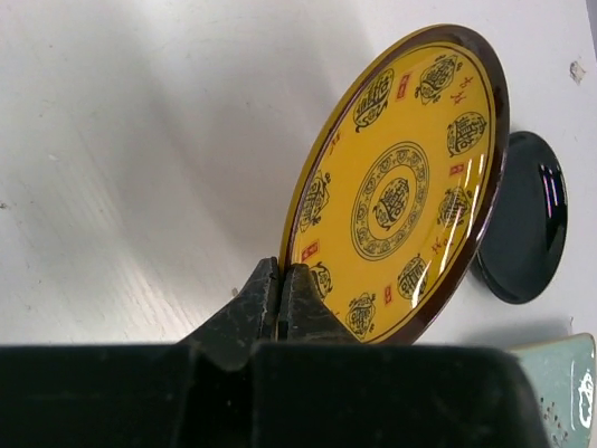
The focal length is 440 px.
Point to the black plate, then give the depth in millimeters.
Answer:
[523, 220], 380 millimeters

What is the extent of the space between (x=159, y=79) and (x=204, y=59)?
0.090 ft

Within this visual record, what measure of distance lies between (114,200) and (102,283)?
39 millimetres

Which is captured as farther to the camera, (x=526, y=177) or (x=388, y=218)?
(x=526, y=177)

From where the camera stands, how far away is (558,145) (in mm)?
437

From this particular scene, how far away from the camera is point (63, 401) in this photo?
32 millimetres

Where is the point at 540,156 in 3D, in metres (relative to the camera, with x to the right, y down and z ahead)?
(0.215, -0.059, 0.384)

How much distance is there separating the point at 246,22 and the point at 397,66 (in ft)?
0.38

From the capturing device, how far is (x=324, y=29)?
0.27 m

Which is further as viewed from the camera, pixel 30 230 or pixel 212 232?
pixel 212 232

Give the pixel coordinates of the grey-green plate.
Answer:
(562, 387)

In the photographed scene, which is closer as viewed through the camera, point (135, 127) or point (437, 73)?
point (437, 73)

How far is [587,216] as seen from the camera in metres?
0.48

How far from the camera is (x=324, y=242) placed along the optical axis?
0.17 metres

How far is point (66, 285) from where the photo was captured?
0.20 metres

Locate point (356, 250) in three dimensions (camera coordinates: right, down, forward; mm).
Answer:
(24, 11, 184)

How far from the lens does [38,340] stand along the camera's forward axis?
19.2 cm

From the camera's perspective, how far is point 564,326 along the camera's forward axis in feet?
1.50

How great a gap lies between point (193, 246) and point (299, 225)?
103 mm
